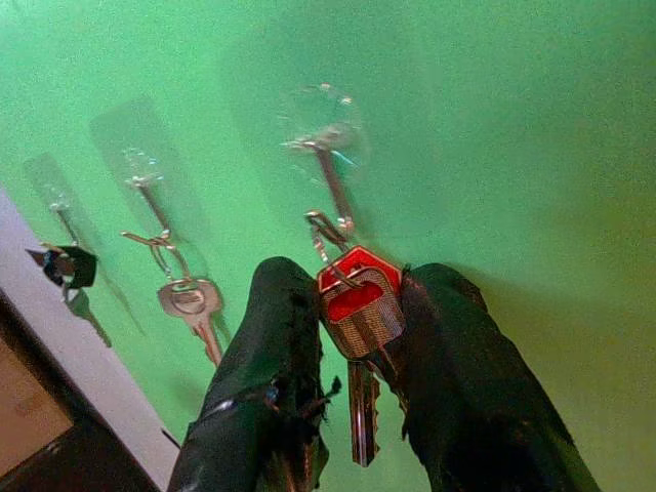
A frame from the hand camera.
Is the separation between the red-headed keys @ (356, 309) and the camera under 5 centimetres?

no

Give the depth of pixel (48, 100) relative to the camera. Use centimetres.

19.9 centimetres

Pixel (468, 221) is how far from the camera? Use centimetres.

10.3 centimetres

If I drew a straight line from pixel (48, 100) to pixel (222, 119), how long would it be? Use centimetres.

12.1 centimetres

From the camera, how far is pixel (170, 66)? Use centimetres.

13.8 centimetres

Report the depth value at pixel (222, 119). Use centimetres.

13.6 centimetres

